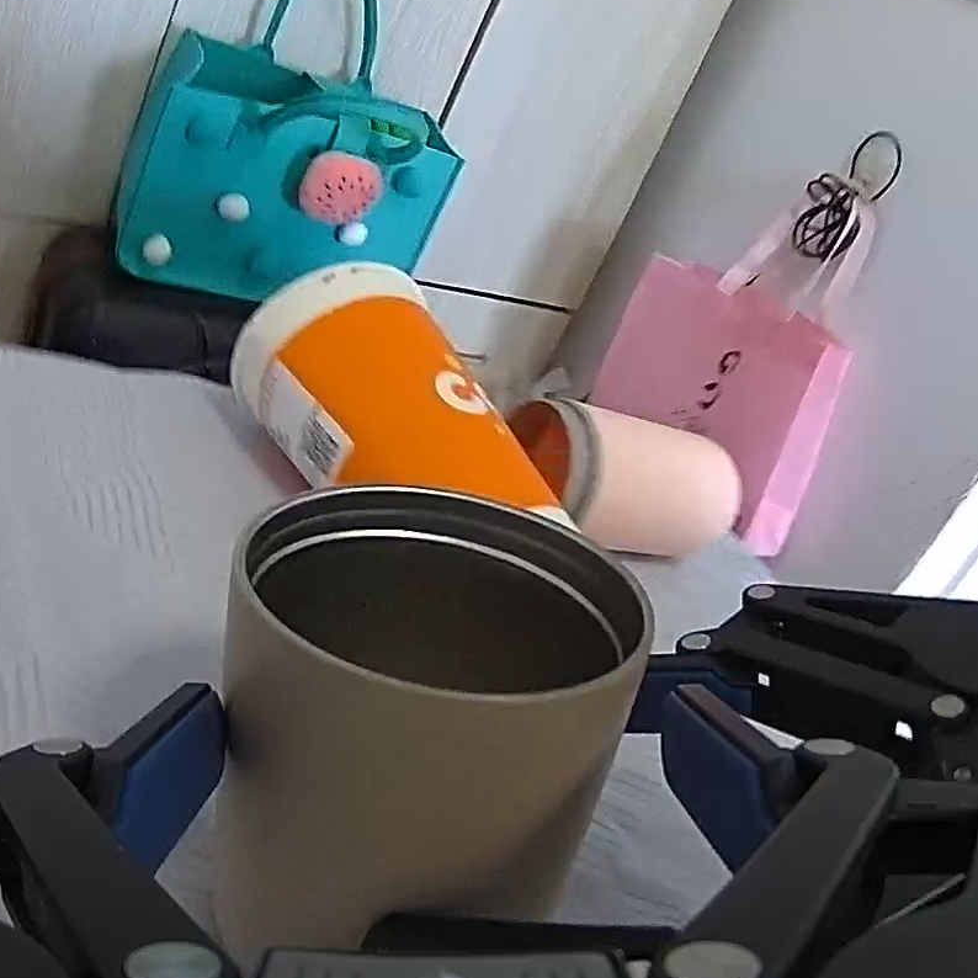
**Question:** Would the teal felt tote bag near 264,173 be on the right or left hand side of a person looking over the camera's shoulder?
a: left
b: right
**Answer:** a

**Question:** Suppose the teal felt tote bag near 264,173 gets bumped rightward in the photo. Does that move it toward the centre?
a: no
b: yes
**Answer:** b

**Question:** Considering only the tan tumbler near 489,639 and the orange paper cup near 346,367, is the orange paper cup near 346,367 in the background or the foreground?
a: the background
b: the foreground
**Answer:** a

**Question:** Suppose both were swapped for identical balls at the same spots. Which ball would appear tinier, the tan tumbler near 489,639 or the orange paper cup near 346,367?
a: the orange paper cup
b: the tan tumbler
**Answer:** a

